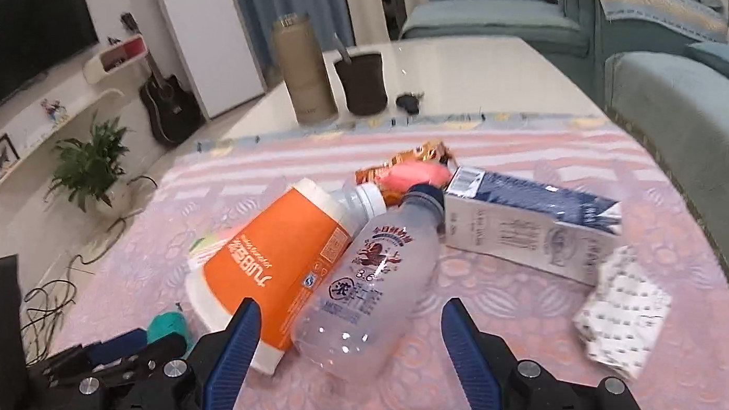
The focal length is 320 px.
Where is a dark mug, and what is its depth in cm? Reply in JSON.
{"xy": [360, 82], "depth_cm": 45.6}
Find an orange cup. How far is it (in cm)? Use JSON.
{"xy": [271, 272], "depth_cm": 19.0}
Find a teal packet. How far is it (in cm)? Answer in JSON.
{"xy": [165, 324], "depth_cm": 21.3}
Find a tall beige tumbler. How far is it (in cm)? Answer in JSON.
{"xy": [305, 69], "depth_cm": 44.4}
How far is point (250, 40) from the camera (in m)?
1.827
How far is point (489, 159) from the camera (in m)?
0.325
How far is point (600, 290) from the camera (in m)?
0.162
